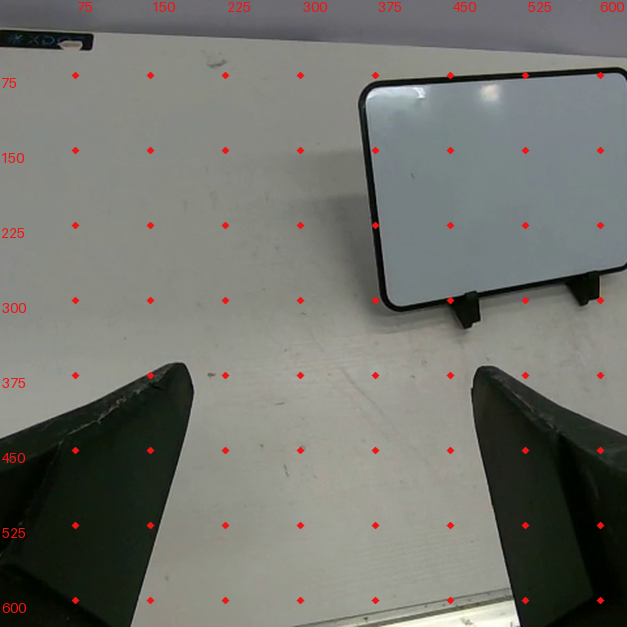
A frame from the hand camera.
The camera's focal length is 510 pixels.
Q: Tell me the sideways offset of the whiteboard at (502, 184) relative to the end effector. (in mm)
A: right 155 mm
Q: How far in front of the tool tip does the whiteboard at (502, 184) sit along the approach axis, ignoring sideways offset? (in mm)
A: 342 mm
